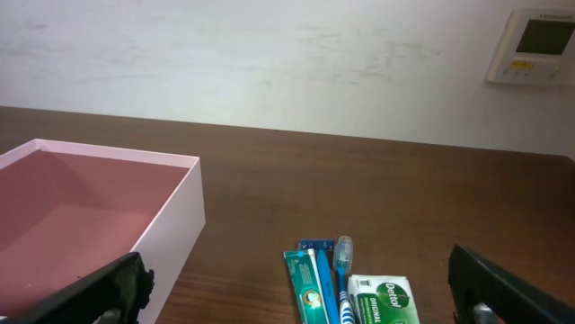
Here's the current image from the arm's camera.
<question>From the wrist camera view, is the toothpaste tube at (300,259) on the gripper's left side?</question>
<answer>no</answer>
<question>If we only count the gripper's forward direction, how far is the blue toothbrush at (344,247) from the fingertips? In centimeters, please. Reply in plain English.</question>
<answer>The approach-axis offset between the TCP and the blue toothbrush at (344,247) is 17.0cm.</answer>
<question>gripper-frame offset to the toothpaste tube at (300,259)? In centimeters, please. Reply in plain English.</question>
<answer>The hand-frame displacement from the fingertips to the toothpaste tube at (300,259) is 1.5cm to the right, 15.0cm down and 16.4cm forward.</answer>
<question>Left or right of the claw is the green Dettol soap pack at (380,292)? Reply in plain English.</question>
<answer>The side of the gripper that the green Dettol soap pack at (380,292) is on is the right.</answer>
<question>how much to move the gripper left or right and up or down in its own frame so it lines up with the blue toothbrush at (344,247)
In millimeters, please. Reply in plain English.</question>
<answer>Aligning the claw with the blue toothbrush at (344,247) in gripper coordinates takes 62mm to the right and 139mm down.</answer>
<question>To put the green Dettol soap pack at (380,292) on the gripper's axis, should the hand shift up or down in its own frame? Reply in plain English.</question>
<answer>For pointing at the green Dettol soap pack at (380,292), the required vertical shift in the gripper's own frame is down.</answer>
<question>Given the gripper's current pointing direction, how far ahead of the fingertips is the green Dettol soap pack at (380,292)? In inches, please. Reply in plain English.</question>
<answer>For the fingertips to be even with the green Dettol soap pack at (380,292), the arm must advance 4.3in.</answer>
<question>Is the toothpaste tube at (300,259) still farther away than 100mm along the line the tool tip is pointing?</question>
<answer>yes</answer>
